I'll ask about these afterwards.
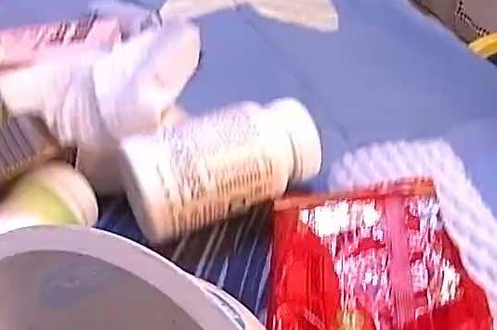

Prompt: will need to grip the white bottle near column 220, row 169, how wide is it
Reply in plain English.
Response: Looks like 46 mm.

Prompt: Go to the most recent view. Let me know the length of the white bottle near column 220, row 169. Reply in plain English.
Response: My estimate is 91 mm.

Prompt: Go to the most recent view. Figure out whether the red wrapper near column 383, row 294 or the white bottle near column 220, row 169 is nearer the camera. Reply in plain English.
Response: It looks like the red wrapper is nearer.

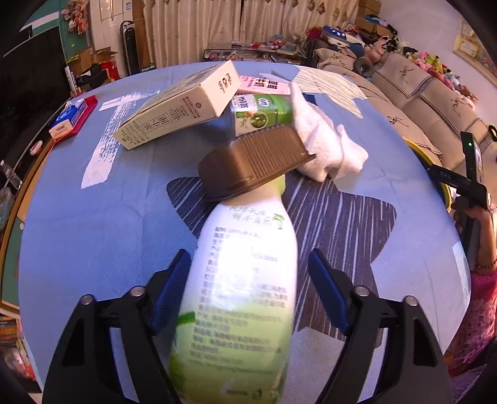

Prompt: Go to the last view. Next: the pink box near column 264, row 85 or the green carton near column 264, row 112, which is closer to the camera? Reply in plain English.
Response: It's the green carton.

